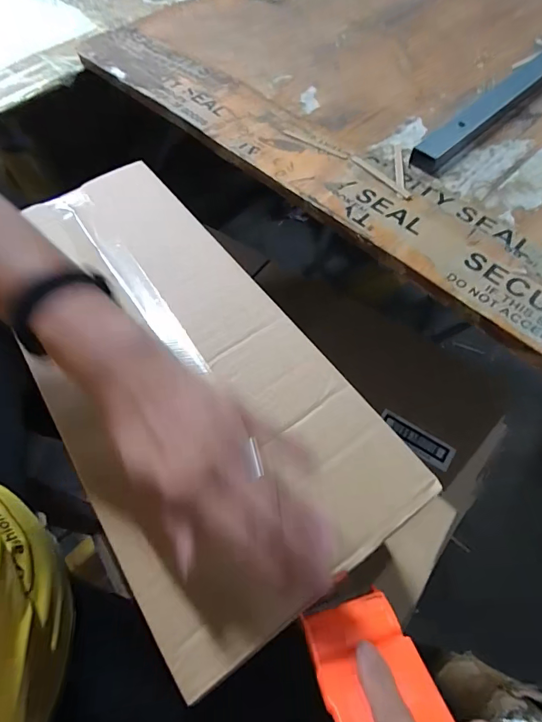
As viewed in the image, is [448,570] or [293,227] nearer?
[448,570]

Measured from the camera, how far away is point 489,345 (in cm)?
119.2

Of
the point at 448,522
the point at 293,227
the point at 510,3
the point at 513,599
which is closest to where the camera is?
the point at 448,522

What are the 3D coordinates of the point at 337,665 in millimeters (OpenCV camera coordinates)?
(40, 184, 261)

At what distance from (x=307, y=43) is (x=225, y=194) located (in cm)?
85.3

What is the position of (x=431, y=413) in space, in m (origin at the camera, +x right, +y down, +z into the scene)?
(0.267, 0.086, 0.698)

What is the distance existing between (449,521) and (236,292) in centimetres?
43.6

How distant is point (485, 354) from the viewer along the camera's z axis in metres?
1.206

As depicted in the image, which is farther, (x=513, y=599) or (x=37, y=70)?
(x=513, y=599)

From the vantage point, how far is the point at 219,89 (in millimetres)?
552

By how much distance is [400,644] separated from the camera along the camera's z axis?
26.5 centimetres

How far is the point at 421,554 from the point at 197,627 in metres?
0.389

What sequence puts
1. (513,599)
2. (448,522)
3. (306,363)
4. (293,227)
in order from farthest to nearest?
(293,227), (513,599), (448,522), (306,363)

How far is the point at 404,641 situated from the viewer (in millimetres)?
266

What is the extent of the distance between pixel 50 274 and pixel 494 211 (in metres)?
0.430

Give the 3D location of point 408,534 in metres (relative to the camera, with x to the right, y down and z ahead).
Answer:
(0.186, 0.234, 0.576)

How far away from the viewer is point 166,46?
620 mm

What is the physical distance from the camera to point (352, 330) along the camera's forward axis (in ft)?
2.664

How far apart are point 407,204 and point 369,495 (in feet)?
1.009

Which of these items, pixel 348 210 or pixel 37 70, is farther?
pixel 37 70

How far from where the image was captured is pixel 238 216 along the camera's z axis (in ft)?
4.955

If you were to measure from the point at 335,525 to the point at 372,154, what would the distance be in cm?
41.6

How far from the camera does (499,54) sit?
0.593 meters
